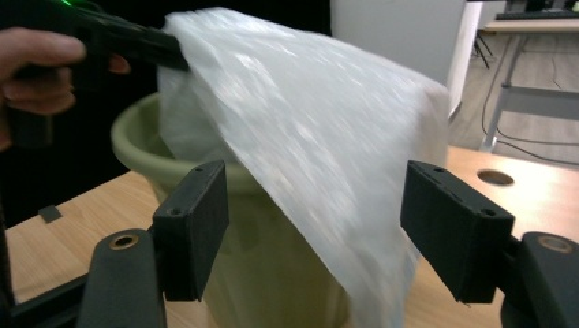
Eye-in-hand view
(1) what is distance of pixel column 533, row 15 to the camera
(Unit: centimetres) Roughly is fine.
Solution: 134 cm.
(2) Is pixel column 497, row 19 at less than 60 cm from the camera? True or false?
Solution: False.
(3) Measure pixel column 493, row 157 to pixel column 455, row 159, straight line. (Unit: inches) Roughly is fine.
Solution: 3 in.
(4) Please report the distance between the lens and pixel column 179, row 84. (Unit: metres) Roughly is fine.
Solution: 0.22 m.
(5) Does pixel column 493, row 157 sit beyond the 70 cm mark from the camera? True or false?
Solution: False.
